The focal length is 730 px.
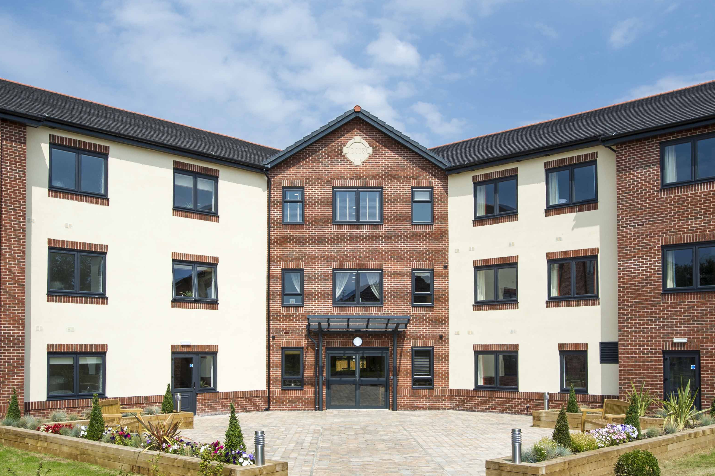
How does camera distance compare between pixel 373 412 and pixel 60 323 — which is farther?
pixel 373 412

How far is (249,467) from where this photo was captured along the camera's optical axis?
12.7 metres

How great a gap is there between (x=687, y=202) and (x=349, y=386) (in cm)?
1300

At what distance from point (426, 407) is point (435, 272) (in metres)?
4.93

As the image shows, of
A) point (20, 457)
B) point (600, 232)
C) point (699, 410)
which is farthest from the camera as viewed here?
point (600, 232)

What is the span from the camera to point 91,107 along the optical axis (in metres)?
25.2

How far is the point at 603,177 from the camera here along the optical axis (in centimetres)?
2334

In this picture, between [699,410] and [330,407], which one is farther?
[330,407]

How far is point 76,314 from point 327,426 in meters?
8.18

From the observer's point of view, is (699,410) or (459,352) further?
(459,352)

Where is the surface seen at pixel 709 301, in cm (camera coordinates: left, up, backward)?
(-966, -174, -2022)

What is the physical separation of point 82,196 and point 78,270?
2.23 metres

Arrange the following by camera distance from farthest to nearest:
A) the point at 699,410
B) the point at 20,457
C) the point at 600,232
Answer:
the point at 600,232 → the point at 699,410 → the point at 20,457

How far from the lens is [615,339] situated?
894 inches

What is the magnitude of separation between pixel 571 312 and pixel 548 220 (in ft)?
10.4

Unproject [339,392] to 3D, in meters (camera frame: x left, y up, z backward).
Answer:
(0.67, -5.66, -26.77)

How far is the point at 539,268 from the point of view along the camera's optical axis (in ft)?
81.2

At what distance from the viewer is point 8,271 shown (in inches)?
777

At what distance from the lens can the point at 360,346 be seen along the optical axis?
26.7 m

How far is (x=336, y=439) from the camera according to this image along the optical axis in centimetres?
1921

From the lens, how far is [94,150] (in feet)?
74.1

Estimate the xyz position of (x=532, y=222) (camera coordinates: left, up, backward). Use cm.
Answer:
(-597, 53, -2514)

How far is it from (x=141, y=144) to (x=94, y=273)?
445 centimetres
